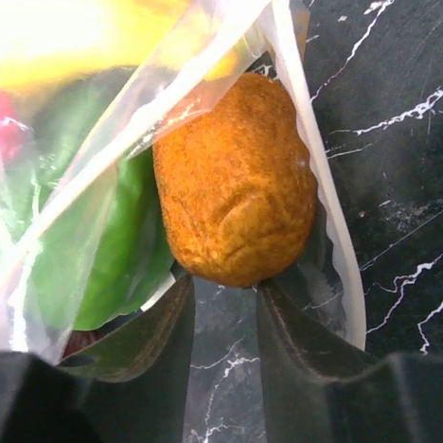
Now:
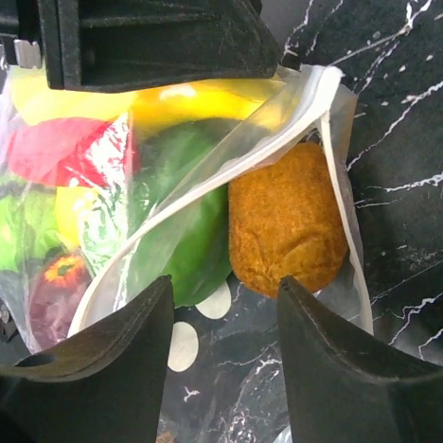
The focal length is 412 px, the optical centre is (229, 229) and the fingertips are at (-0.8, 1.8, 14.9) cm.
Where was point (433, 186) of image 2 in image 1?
[416, 119]
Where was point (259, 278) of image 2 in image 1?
[197, 260]
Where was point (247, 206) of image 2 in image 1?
[167, 168]
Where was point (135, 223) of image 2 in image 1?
[25, 222]
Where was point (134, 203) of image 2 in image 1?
[22, 195]
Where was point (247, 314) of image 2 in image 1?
[204, 309]
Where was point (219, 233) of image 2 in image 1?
[146, 217]
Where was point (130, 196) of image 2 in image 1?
[13, 186]
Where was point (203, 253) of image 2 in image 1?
[128, 249]
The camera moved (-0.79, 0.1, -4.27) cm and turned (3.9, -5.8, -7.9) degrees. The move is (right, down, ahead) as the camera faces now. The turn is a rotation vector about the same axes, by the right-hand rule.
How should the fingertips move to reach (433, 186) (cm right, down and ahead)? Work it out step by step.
Same point in image 1: (416, 119)
Lens distortion: small
Corrected for the turn = (416, 119) rotated by (-3.9, 5.8, 7.9) degrees = (478, 174)
Disparity in x = 478 - 433 = 45 px
Pixels from centre = 478 - 229 = 249 px
Depth = (focal length * move right - pixels from centre * move ahead) / disparity = (412 * (-0.79) - 249 * (-4.27)) / 45 = (-325.48 - (-1063.23)) / 45 = 737.75 / 45 = 16.4 cm
Right of the camera = (x - centre x) * depth / focal length = (433 - 229) * 16.4 / 412 = 8.1 cm
Down from the camera = (y - centre y) * depth / focal length = (186 - 229) * 16.4 / 412 = -1.7 cm
From the fingertips = (right, down, depth) - fingertips = (8.1, -1.7, 16.4) - (-0.8, 1.8, 14.9) = (8.9, -3.5, 1.5) cm
Between the fingers? no
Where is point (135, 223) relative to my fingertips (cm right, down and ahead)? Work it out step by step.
Same point in image 1: (25, 222)
Lens distortion: small
Corrected for the turn = (25, 222) rotated by (-3.9, 5.8, 7.9) degrees = (76, 226)
Disparity in x = 76 - 135 = -59 px
Pixels from centre = 76 - 229 = -153 px
Depth = (focal length * move right - pixels from centre * move ahead) / disparity = (412 * (-0.79) - (-153) * (-4.27)) / (-59) = (-325.48 - 653.31) / (-59) = -978.79 / (-59) = 16.6 cm
Right of the camera = (x - centre x) * depth / focal length = (135 - 229) * 16.6 / 412 = -3.8 cm
Down from the camera = (y - centre y) * depth / focal length = (223 - 229) * 16.6 / 412 = -0.2 cm
From the fingertips = (right, down, depth) - fingertips = (-3.8, -0.2, 16.6) - (-0.8, 1.8, 14.9) = (-3.0, -2.0, 1.7) cm
Between the fingers? no
